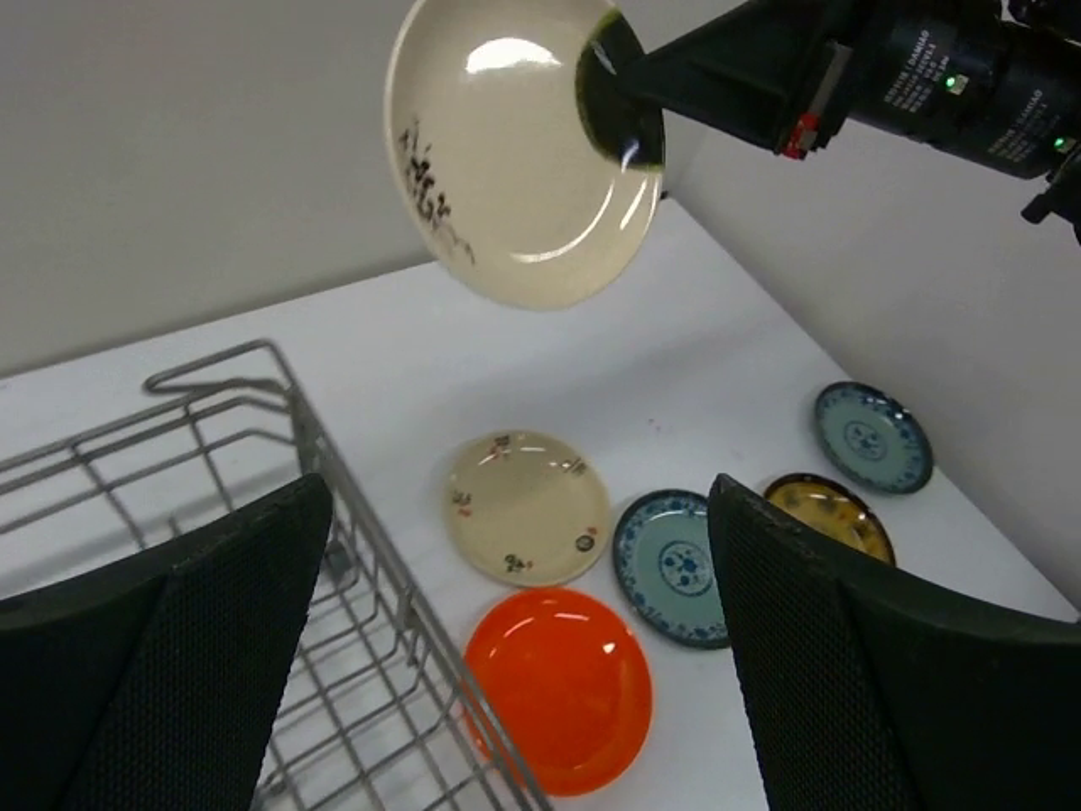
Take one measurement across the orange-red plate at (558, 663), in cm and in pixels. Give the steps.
Actual size ≈ 14.8 cm
Opposite edges: (519, 596), (621, 771)
Size in pixels = √((621 - 519)² + (771 - 596)²) = 203 px
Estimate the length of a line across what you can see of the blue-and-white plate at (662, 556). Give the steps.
Actual size ≈ 13.9 cm
Opposite edges: (653, 491), (678, 643)
Size in pixels = √((678 - 653)² + (643 - 491)²) = 154 px
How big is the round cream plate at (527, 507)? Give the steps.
Actual size ≈ 15.2 cm
Opposite edges: (445, 508), (608, 508)
Size in pixels = 608 - 445 = 163 px
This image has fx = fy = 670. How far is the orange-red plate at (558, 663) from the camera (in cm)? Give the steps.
Depth = focal length · actual size / size in pixels = 670 · 14.8 / 203 = 48.8 cm
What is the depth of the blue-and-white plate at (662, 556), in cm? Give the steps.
Depth = focal length · actual size / size in pixels = 670 · 13.9 / 154 = 60.5 cm
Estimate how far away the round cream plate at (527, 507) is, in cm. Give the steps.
Depth = focal length · actual size / size in pixels = 670 · 15.2 / 163 = 62.5 cm
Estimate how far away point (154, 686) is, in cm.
8.1
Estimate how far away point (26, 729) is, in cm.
6.2
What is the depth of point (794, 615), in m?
0.096
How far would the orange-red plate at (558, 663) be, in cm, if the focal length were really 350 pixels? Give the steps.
Depth = focal length · actual size / size in pixels = 350 · 14.8 / 203 = 25.5 cm
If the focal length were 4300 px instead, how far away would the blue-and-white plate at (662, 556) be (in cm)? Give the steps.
Depth = focal length · actual size / size in pixels = 4300 · 13.9 / 154 = 388.1 cm
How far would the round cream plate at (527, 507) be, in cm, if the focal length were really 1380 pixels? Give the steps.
Depth = focal length · actual size / size in pixels = 1380 · 15.2 / 163 = 128.7 cm
